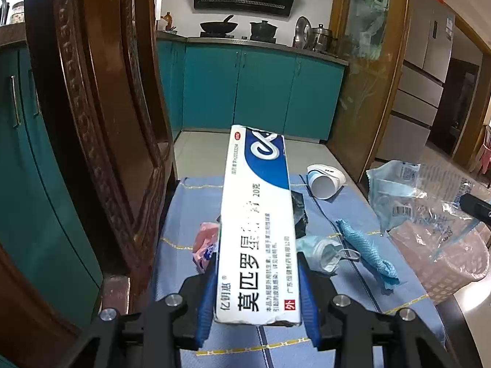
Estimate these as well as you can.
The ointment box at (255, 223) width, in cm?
I'd say 3.7 centimetres.

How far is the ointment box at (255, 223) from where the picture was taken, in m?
0.108 metres, roughly.

